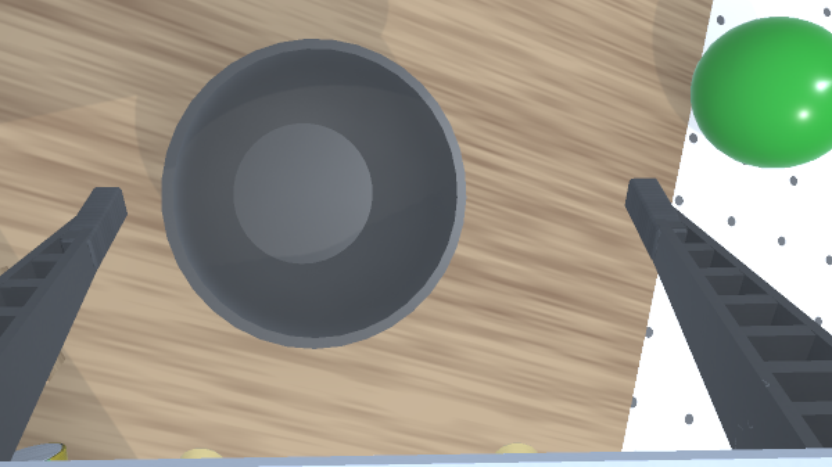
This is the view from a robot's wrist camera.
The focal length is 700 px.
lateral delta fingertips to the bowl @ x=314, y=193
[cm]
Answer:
left: 2.2 centimeters
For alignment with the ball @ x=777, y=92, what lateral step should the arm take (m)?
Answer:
right: 0.134 meters
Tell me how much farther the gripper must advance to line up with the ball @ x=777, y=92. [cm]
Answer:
8.8 centimeters
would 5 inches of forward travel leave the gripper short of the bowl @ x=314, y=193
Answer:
no
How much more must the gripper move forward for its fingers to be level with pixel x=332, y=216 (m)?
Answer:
0.064 meters
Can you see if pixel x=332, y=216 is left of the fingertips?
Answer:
yes
